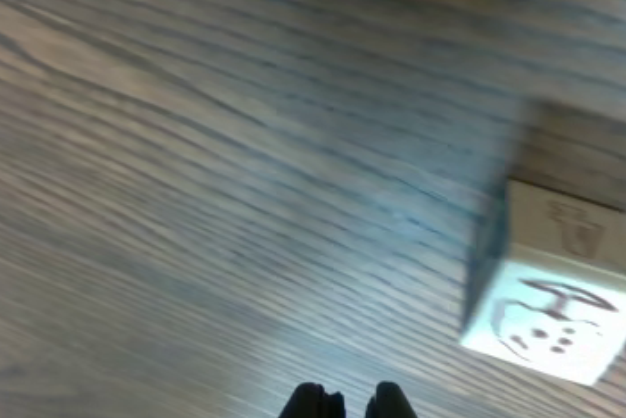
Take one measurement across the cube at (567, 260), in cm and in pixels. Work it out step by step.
Actual size ≈ 4.0 cm
Edges: (535, 368), (585, 202)
Size in the image = √((585 − 535)² + (368 − 202)²) = 173 px
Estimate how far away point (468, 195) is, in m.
0.145
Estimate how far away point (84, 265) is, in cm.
19.6
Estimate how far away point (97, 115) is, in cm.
15.8
